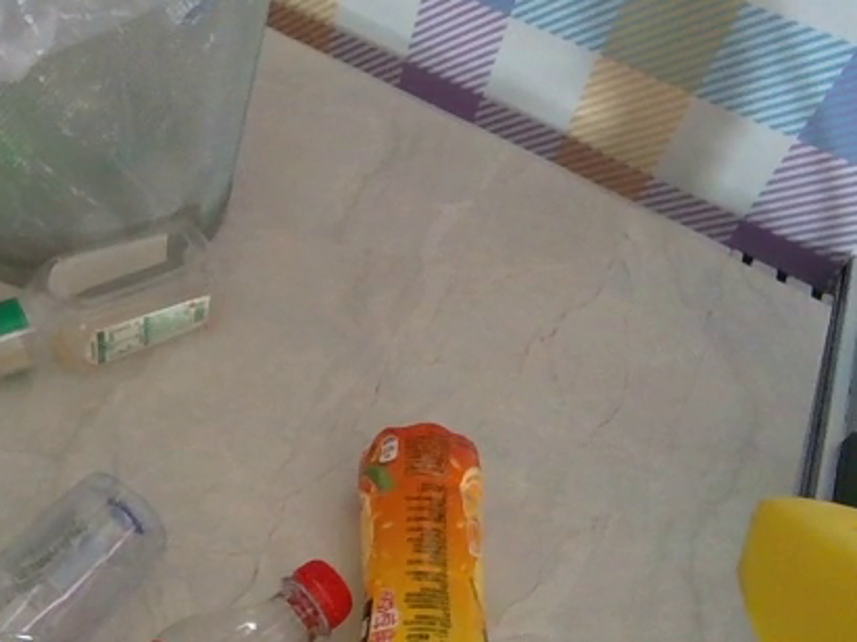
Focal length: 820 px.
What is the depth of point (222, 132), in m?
0.509
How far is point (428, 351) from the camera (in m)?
0.537
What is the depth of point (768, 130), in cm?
67.9
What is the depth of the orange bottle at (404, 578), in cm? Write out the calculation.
Physical size ≈ 5.4 cm
Endpoints: (363, 578), (482, 578)
Size in the image = 482 - 363 = 119 px
Depth = focal length · physical size / size in the image = 820 · 5.4 / 119 = 37.2 cm
